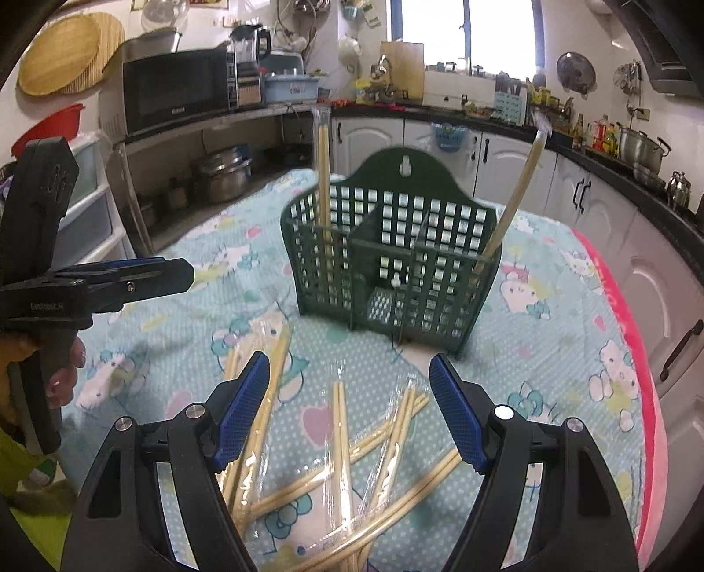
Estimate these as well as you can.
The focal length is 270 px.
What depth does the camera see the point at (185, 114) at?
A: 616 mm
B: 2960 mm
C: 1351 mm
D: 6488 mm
A
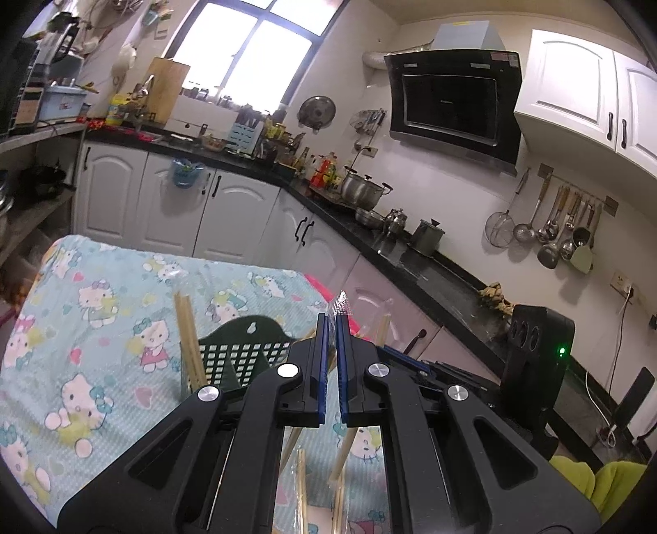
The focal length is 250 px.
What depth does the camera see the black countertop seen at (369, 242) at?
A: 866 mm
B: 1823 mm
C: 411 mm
A
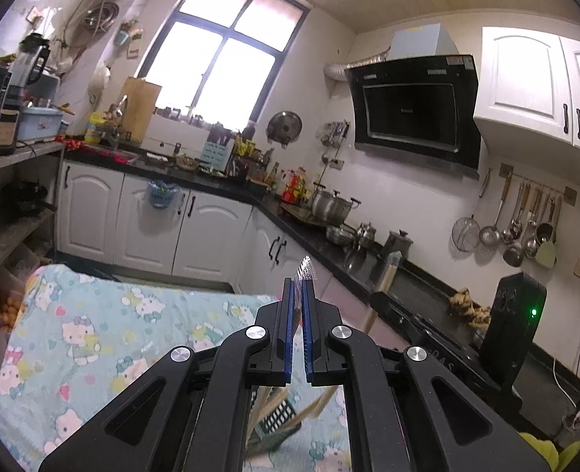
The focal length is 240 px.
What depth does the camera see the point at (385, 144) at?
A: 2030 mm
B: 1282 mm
B
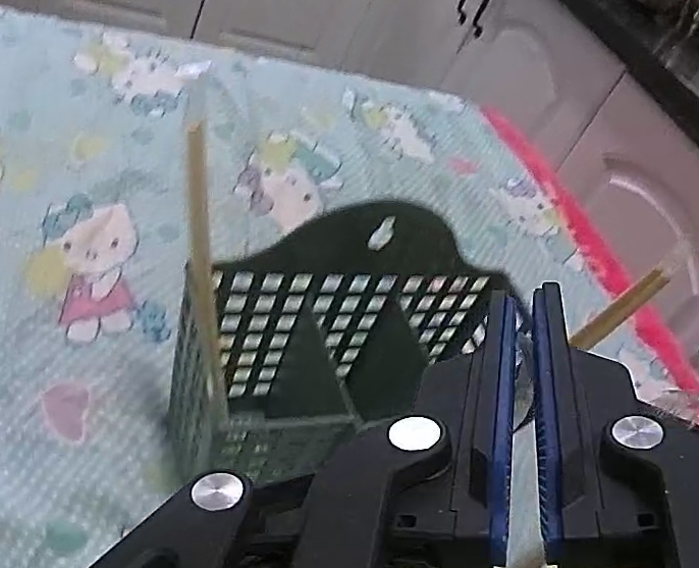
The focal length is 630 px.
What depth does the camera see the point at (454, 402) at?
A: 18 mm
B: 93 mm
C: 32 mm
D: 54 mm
B
